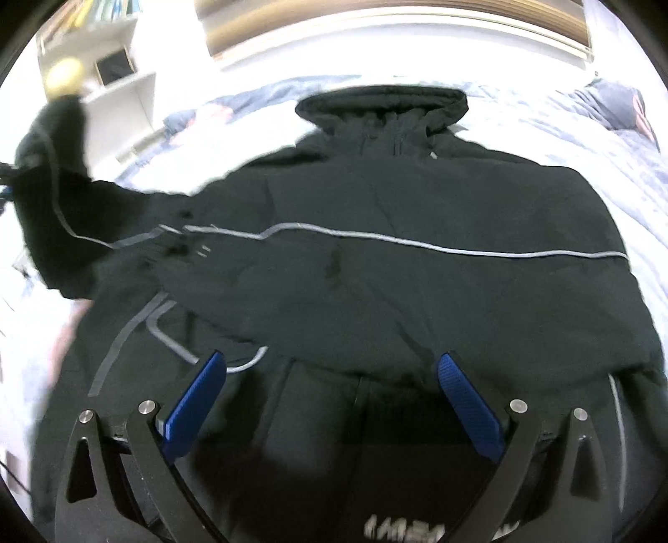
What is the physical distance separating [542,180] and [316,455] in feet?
0.956

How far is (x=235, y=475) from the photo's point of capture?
87 mm

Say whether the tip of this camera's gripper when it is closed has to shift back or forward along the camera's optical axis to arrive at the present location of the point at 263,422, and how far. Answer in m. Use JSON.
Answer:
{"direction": "back", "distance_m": 0.025}

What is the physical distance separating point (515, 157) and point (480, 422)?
11.11 inches

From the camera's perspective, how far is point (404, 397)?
4.06 inches

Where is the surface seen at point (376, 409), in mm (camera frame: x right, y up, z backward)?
(19, -59, -102)

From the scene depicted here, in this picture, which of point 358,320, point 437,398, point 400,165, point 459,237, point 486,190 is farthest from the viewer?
point 400,165

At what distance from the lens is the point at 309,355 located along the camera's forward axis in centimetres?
12.5

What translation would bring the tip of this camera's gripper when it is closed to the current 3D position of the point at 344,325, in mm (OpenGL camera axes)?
(5, 11, -4)

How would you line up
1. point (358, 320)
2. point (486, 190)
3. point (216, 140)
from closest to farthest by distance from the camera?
point (358, 320)
point (486, 190)
point (216, 140)

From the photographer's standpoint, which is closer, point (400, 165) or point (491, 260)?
point (491, 260)

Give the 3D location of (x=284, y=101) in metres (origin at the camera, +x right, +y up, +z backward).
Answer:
(-0.145, 0.529, -0.630)

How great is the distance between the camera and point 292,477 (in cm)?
8.5

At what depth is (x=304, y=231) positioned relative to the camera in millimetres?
193

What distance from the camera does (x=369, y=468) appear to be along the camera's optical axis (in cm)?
8.4

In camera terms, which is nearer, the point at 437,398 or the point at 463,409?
the point at 463,409

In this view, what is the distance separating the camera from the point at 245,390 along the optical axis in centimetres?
11.7

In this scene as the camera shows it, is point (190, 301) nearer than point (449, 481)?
No

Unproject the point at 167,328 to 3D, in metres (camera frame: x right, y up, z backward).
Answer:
(-0.118, -0.037, -0.153)

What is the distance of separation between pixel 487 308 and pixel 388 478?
99mm

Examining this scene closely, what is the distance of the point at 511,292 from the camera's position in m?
0.123

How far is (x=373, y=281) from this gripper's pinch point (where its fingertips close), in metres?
0.046

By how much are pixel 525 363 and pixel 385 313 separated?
0.266 feet

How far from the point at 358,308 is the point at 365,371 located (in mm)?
37

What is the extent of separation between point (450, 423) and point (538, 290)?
0.314 ft

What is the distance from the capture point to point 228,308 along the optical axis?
6.10 inches

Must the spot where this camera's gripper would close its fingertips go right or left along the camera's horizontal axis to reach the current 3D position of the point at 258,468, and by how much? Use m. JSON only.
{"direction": "left", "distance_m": 0.035}
